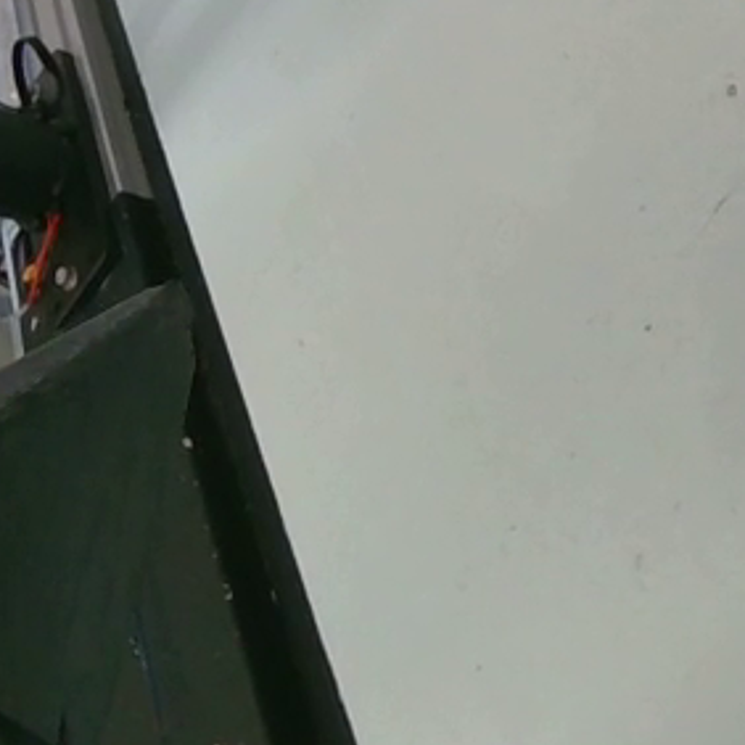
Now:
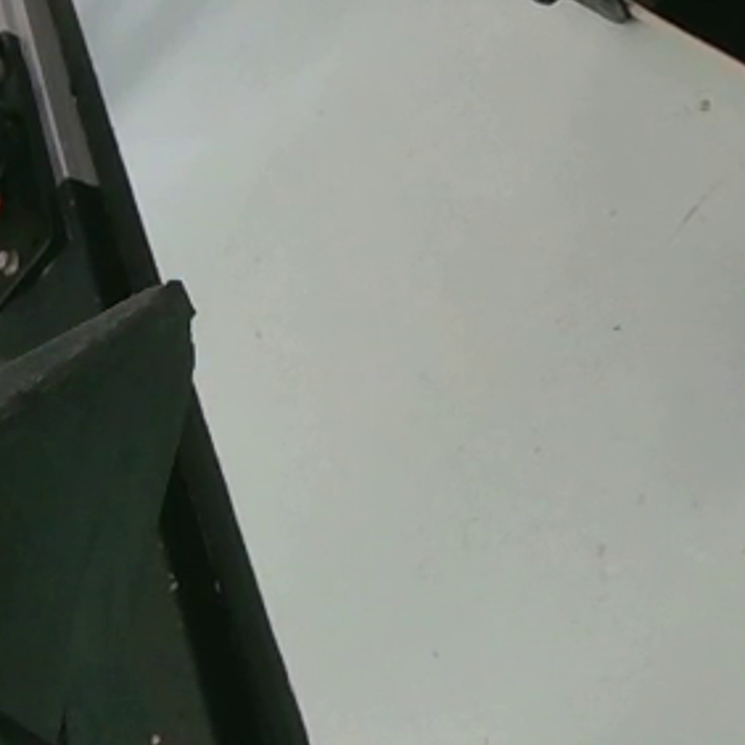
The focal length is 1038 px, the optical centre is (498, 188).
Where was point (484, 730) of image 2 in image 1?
[528, 744]
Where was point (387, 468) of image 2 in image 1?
[426, 476]
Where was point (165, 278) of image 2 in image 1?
[213, 289]
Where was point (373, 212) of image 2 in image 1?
[406, 215]
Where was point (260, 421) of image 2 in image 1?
[305, 430]
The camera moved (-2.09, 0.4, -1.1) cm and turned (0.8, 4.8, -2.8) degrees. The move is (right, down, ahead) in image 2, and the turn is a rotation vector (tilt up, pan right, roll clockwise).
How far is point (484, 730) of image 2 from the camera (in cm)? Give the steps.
Match in image 1: (528, 744)
Lens distortion: small
Without the rotation = (528, 744) rotated by (-0.8, -4.8, 2.8) degrees = (413, 763)
Parallax in x = 413 − 484 = -71 px
Pixels from centre = 413 − 498 = -85 px
Depth = (focal length × move right − pixels from centre × move ahead) / parallax = (1038 × (-2.09) − (-85) × (-1.1)) / (-71) = (-2169.42 − 93.5) / (-71) = -2262.92 / (-71) = 31.9 cm
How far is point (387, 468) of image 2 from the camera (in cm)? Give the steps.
Match in image 1: (426, 476)
Lens distortion: small
Without the rotation = (426, 476) rotated by (-0.8, -4.8, 2.8) degrees = (323, 489)
Parallax in x = 323 − 387 = -64 px
Pixels from centre = 323 − 498 = -175 px
Depth = (focal length × move right − pixels from centre × move ahead) / parallax = (1038 × (-2.09) − (-175) × (-1.1)) / (-64) = (-2169.42 − 192.5) / (-64) = -2361.92 / (-64) = 36.9 cm
